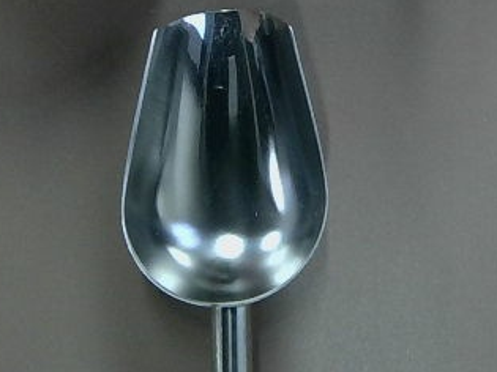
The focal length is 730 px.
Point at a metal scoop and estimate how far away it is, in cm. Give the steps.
Location: (223, 191)
Opposite edges: (127, 241), (319, 241)
Apparent span = 319 - 127 = 192 px
Actual span ~ 9.2 cm
Depth = focal length * actual span / apparent span = 730 * 9.2 / 192 = 35.0 cm
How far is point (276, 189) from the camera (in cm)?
36.6
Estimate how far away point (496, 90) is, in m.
0.39
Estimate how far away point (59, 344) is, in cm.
38.8
